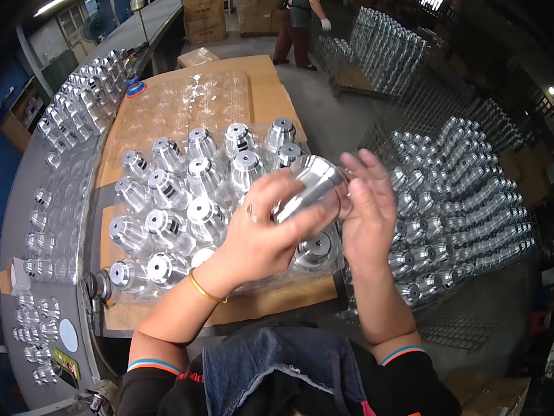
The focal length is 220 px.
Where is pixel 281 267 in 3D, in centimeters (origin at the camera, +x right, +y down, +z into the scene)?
(0.5, 6.7, 23.5)

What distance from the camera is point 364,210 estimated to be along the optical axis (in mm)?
203

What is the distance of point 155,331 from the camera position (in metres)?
0.231

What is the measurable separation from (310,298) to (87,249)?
749mm

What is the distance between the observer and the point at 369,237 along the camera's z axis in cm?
20.8

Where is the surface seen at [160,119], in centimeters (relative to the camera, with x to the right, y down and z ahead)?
(-46.8, -36.8, 72.2)

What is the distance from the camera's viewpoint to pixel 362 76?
231.1cm

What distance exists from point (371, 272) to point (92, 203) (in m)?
0.887

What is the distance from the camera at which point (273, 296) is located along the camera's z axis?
50.4cm

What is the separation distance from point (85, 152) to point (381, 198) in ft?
3.581

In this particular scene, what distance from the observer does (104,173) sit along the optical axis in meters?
0.621

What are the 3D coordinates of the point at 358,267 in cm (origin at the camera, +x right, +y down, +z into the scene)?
(9.8, 7.0, 23.7)

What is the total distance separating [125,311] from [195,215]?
0.383m

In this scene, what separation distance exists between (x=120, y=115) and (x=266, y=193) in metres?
1.022

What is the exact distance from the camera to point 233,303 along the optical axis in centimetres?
48.2

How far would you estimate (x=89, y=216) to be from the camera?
55.6 centimetres

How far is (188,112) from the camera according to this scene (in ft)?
2.425

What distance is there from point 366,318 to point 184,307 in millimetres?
260
